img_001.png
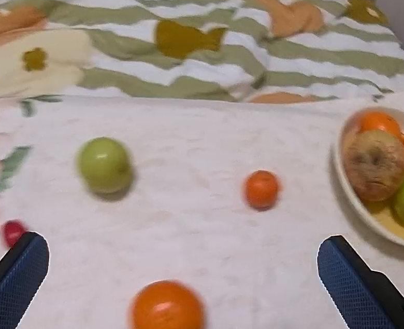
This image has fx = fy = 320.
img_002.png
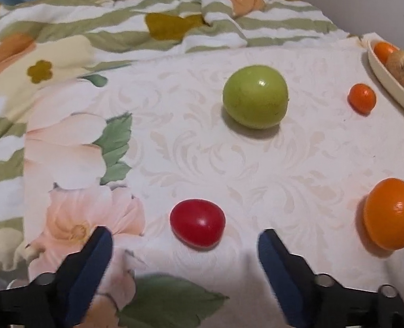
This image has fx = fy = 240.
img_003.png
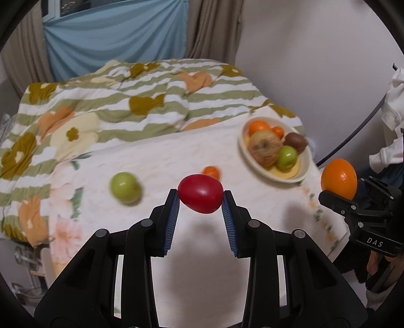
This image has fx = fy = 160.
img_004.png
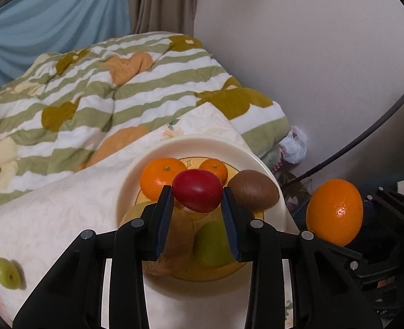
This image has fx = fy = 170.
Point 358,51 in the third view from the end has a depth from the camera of 342 mm.
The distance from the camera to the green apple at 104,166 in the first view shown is 283 mm.
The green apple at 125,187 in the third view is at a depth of 221 mm.
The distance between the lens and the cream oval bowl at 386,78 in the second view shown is 262 mm.
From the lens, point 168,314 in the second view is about 131 mm away.
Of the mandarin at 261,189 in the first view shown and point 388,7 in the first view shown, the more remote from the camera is point 388,7 in the first view shown.
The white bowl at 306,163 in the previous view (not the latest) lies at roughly 317 mm from the camera.
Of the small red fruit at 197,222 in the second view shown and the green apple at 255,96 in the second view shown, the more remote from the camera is the green apple.
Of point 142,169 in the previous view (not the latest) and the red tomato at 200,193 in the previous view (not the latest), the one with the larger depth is point 142,169 in the previous view (not the latest).
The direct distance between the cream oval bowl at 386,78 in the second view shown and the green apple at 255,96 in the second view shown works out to 256 mm.
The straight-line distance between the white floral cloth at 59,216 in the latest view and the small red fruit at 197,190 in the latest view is 215 mm.
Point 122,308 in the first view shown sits 252 mm from the camera.
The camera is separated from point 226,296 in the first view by 265 mm.
